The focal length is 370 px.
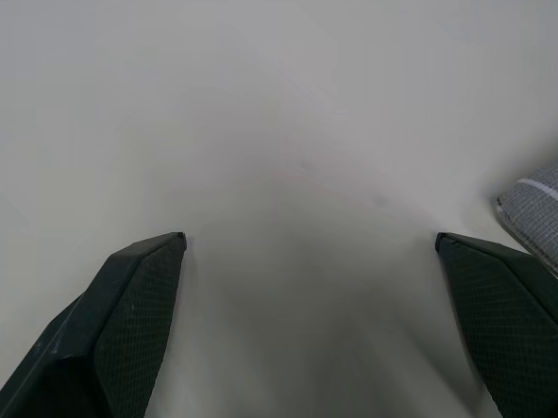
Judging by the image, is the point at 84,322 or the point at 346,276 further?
the point at 346,276

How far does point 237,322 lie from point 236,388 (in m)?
0.015

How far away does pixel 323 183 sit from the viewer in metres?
0.113

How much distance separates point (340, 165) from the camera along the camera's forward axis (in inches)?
4.58

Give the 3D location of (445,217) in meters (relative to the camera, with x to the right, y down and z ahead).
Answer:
(0.047, 0.002, 0.106)

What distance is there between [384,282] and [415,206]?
26 mm

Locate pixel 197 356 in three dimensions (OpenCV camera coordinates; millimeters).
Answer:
(-19, 35, 88)

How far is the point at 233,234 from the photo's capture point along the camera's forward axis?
0.105 metres

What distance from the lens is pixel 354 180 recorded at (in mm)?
114

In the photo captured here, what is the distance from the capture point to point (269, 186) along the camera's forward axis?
0.113 metres

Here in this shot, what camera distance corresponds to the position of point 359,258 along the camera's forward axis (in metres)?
0.100

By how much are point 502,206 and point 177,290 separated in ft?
0.302

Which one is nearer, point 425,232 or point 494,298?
point 494,298

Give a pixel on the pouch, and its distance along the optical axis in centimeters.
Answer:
(546, 208), 9.4 centimeters

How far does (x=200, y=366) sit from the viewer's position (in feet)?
0.284

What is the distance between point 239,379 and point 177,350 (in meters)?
0.016

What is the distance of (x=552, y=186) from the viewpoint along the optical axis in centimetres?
9.6
